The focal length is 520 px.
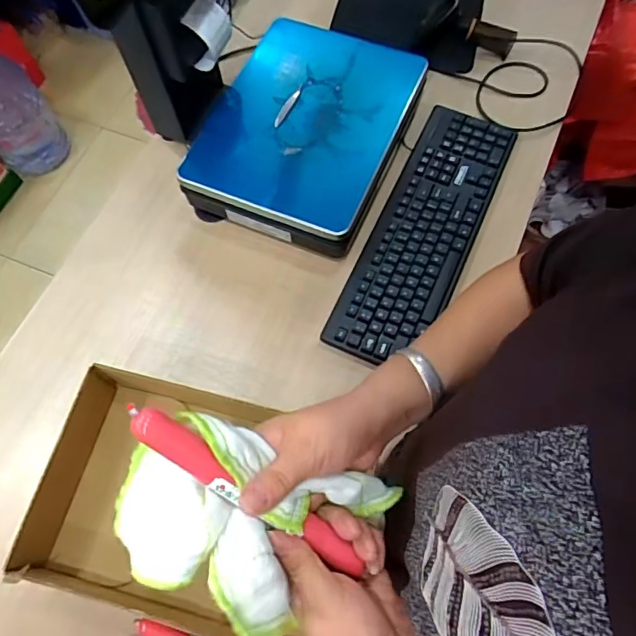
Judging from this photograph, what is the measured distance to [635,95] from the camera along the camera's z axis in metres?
1.225

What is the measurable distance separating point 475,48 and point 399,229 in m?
0.419

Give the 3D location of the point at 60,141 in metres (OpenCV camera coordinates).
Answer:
(-0.952, -0.652, 1.930)

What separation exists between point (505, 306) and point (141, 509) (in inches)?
13.39

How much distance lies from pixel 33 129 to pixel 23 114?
68 millimetres

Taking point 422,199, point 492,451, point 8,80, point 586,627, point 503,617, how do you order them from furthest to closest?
1. point 8,80
2. point 422,199
3. point 492,451
4. point 503,617
5. point 586,627

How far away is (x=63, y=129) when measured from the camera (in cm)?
201.7

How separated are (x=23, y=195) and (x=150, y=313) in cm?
152.4

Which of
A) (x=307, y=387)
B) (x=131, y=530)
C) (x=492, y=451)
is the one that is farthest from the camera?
(x=307, y=387)

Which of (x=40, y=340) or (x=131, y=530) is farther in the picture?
(x=40, y=340)

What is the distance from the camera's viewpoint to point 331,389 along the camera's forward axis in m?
0.681

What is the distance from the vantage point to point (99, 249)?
28.84 inches

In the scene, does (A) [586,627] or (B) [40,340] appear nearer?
(A) [586,627]

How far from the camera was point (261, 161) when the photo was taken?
0.726 m

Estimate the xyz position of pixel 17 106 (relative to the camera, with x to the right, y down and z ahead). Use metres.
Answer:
(-1.004, -0.707, 1.745)

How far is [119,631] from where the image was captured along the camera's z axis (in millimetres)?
590

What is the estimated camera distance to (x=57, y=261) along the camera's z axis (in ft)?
6.598

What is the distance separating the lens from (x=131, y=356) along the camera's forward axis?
27.75 inches

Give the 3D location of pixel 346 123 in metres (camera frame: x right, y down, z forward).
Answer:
(0.042, -0.286, 0.768)

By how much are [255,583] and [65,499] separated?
352mm

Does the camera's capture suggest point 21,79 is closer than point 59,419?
No

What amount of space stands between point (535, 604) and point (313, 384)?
457 millimetres

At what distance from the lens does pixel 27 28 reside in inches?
79.18
